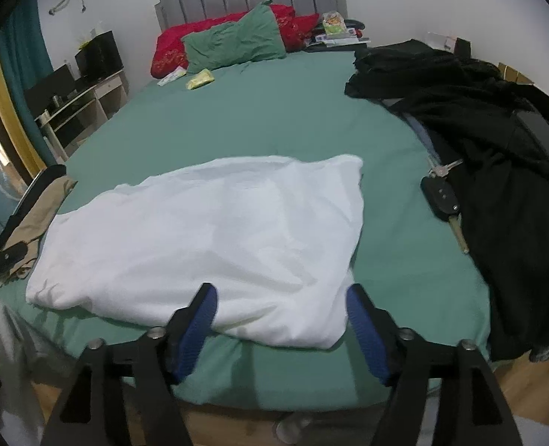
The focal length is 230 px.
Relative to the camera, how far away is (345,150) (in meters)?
0.306

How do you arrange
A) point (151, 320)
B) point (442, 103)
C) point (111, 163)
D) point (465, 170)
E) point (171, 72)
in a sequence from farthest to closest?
1. point (171, 72)
2. point (111, 163)
3. point (442, 103)
4. point (465, 170)
5. point (151, 320)

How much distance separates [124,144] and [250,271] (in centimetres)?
60.2

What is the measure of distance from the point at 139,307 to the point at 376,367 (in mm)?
175

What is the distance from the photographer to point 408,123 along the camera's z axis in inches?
13.16

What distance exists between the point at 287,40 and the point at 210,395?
4.521ft

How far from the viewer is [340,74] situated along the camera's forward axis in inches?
23.38

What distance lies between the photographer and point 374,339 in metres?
0.072

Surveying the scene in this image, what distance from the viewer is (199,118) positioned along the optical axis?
19.56 inches

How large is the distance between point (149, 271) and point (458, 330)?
10.38 inches

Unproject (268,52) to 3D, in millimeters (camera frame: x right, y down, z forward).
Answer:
(-36, -848, 912)

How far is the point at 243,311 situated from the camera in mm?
155

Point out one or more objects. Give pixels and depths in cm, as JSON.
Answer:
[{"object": "white garment", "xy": [217, 236], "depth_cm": 19.0}, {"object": "green bed", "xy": [277, 112], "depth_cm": 43.1}, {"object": "car key", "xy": [445, 202], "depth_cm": 19.8}]

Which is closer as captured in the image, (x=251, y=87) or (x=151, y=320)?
(x=151, y=320)

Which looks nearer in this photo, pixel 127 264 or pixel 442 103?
pixel 127 264

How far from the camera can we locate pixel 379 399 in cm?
11.1

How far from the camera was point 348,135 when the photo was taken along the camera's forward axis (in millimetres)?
332

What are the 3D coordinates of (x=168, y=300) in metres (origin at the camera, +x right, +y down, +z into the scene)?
(-0.084, 0.060, 0.160)
